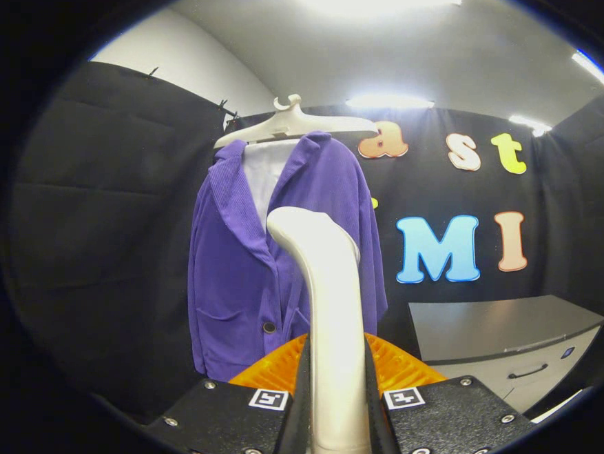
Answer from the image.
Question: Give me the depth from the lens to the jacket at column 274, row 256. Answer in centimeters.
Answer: approx. 35.7 centimeters

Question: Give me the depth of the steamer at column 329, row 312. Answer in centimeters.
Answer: approx. 11.4 centimeters

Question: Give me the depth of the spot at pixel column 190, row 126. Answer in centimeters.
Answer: approx. 96.4 centimeters

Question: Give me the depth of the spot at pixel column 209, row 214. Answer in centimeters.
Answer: approx. 41.3 centimeters

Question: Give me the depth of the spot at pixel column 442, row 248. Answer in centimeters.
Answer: approx. 77.7 centimeters

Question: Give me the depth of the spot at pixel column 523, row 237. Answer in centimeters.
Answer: approx. 63.5 centimeters

